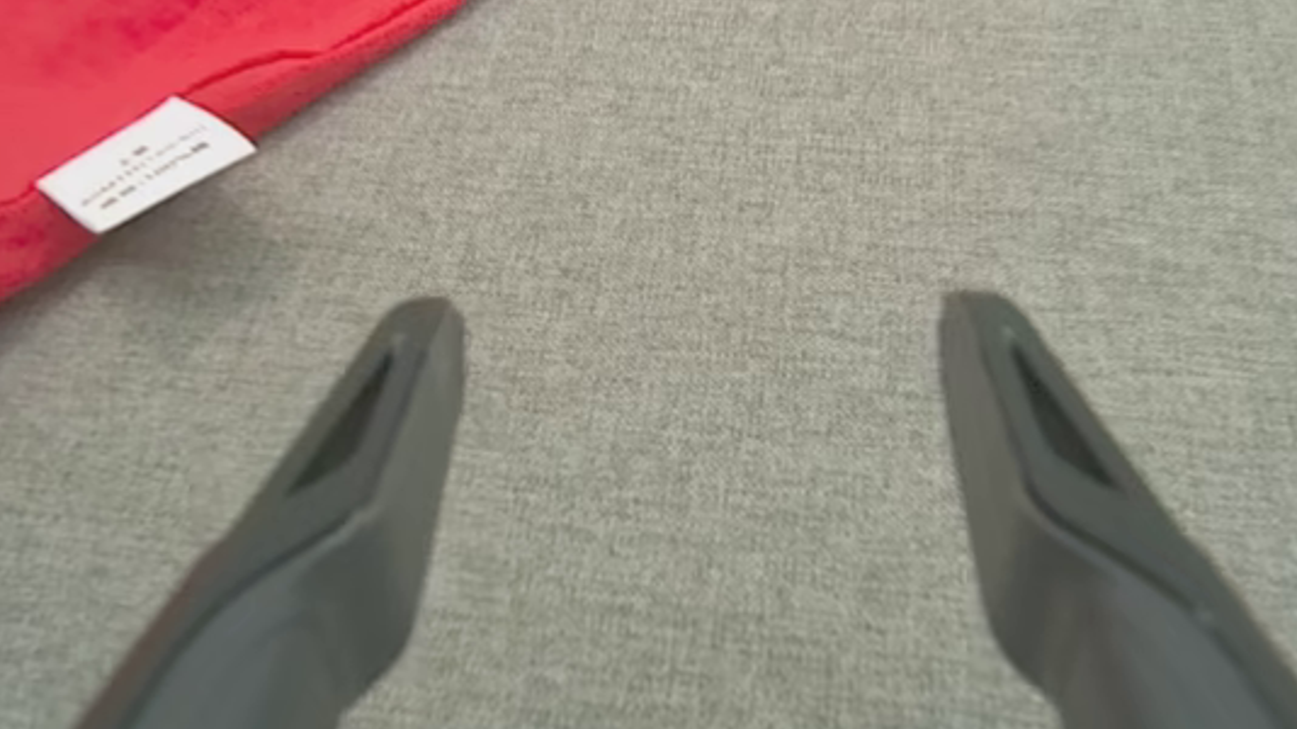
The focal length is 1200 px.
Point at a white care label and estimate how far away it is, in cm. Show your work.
Pixel: (176, 144)
Endpoints: (61, 205), (222, 120)
Apparent span = √((222 - 61)² + (205 - 120)²) = 182 px
Physical span ≈ 2.8 cm
Distance from the camera = focal length × physical span / apparent span = 1200 × 2.8 / 182 = 18.5 cm
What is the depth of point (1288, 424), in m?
0.172
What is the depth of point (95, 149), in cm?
19.2
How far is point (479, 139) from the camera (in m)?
0.215
